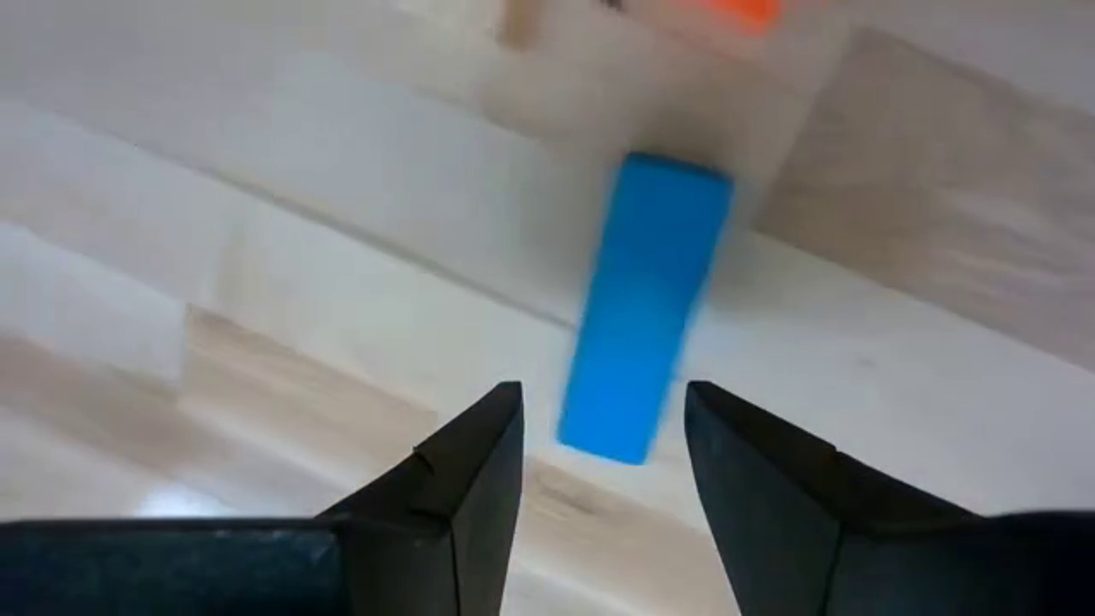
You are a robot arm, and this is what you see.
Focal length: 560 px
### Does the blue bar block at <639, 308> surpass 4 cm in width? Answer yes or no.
no

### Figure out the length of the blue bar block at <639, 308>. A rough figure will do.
7 cm

